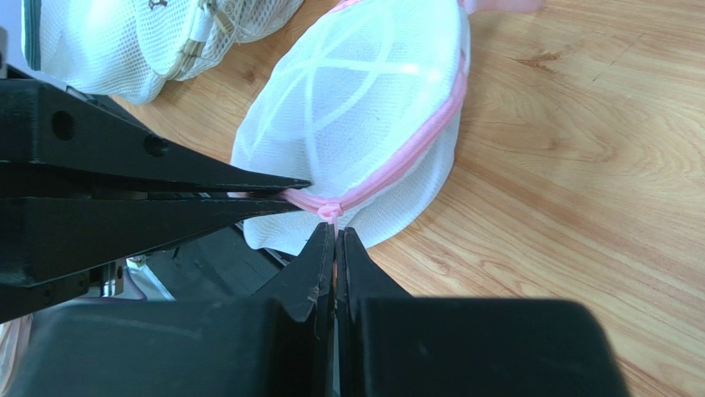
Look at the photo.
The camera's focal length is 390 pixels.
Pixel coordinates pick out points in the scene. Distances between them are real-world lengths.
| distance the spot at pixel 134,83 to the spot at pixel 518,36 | 38 centimeters |
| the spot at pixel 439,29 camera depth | 17 centimeters |
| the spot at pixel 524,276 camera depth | 24 centimeters |
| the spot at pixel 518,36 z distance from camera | 25 centimeters |
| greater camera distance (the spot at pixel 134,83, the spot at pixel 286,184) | the spot at pixel 134,83 |
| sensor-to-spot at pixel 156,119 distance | 48 centimeters |
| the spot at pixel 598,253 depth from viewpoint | 22 centimeters |
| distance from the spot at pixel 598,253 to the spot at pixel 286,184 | 18 centimeters |
